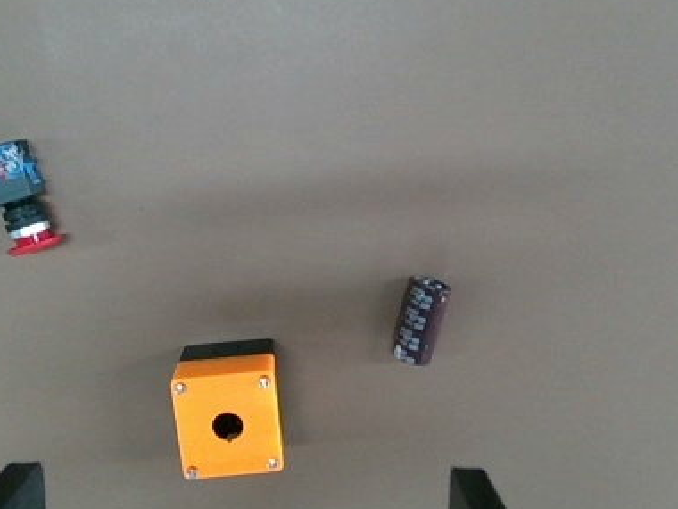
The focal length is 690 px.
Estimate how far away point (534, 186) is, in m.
0.515
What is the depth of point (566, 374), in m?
0.552
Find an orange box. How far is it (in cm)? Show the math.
Location: (225, 383)
Endpoints: (221, 344), (232, 476)
Span in pixels = √((232 − 221)² + (476 − 344)²) = 132 px
Physical span ≈ 9.5 cm
Distance from the camera = focal length × physical span / span in pixels = 690 × 9.5 / 132 = 49.7 cm
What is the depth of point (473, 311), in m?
0.537
